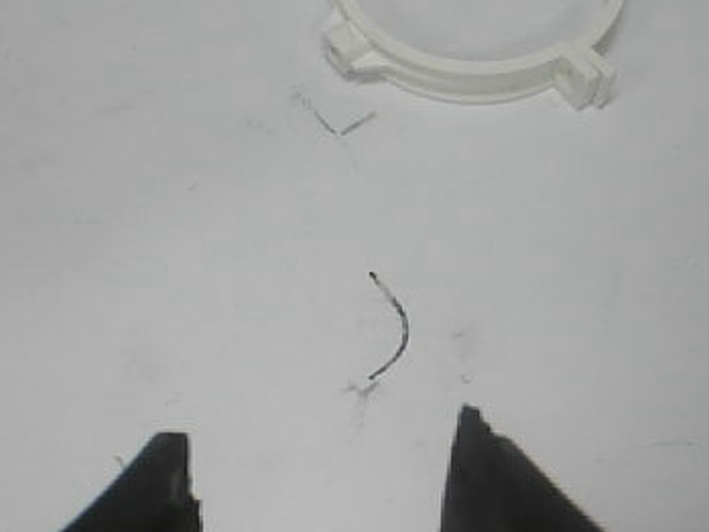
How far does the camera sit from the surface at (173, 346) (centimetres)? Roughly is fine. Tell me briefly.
The distance from the camera to the surface at (173, 346) is 36cm.
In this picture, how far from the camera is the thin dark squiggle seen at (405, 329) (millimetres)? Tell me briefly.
The thin dark squiggle seen at (405, 329) is at a depth of 361mm.
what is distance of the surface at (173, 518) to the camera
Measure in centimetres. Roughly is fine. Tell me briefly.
The camera sees the surface at (173, 518) at a depth of 10cm.
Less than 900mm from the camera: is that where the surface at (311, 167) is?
yes
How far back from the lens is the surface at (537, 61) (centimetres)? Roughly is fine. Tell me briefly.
The surface at (537, 61) lies at roughly 39cm from the camera.
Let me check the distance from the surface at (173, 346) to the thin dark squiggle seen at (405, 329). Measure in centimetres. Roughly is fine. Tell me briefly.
Straight-line distance, the surface at (173, 346) to the thin dark squiggle seen at (405, 329): 8cm.
